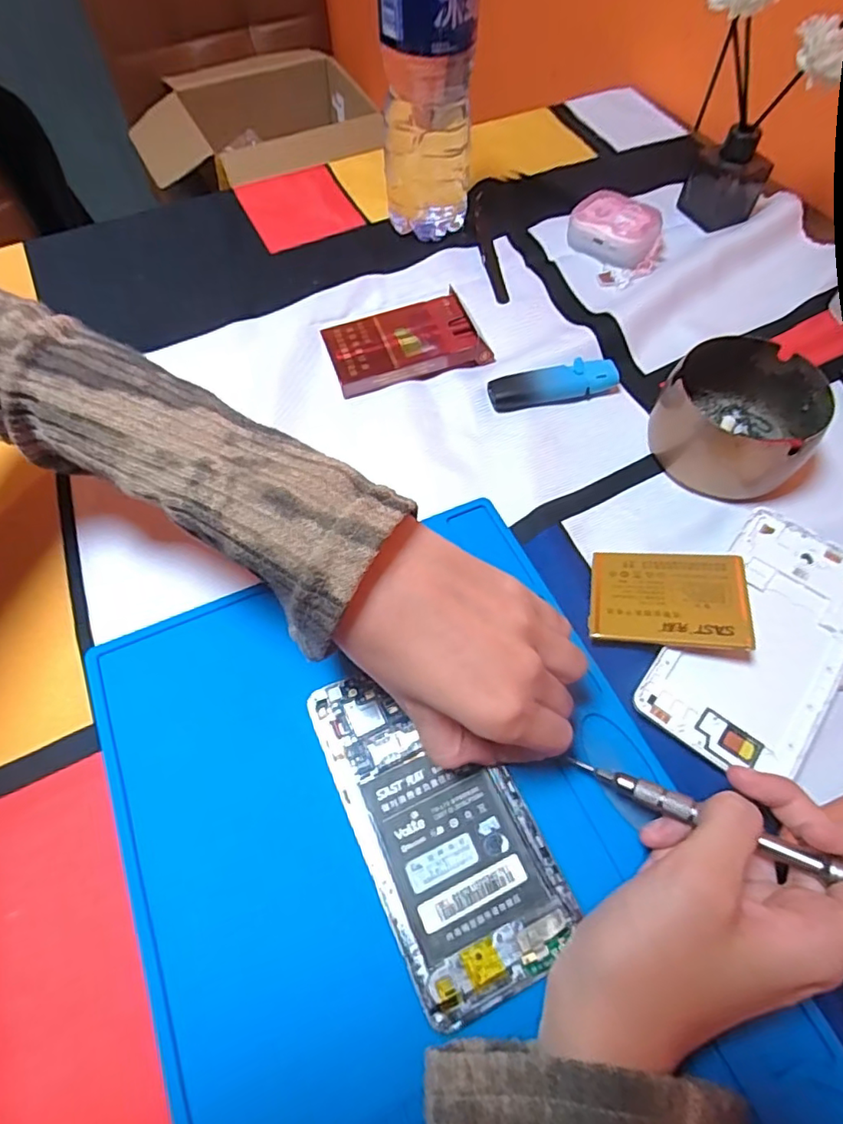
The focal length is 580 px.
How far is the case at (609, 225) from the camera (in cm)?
45.5
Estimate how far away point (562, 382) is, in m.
0.37
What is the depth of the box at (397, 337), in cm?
39.5
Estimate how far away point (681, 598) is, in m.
0.29
